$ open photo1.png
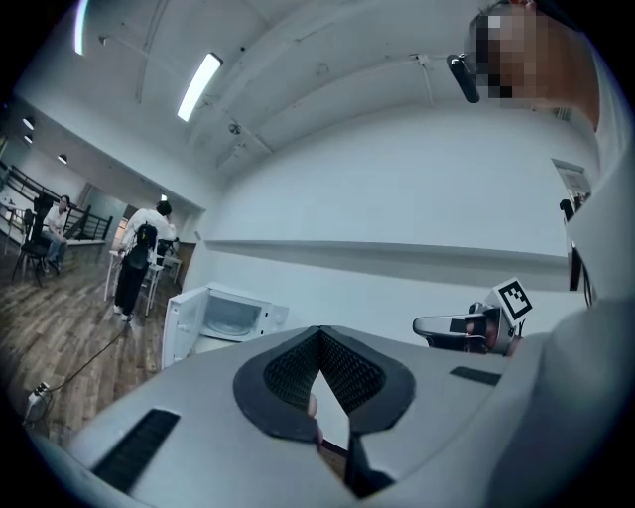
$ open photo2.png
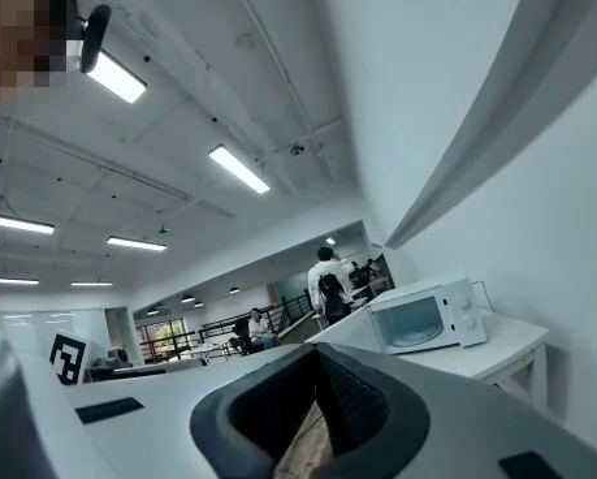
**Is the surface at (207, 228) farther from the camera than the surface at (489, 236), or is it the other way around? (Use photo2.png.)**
surface at (207, 228)

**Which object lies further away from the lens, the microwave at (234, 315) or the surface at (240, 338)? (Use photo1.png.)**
microwave at (234, 315)

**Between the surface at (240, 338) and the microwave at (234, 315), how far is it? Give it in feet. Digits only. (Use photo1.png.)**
0.8

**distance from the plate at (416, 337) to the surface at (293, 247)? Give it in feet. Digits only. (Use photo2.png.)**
11.5

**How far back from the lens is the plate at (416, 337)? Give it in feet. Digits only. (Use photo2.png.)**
2.3

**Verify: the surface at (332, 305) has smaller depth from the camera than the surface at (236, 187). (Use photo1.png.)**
Yes.

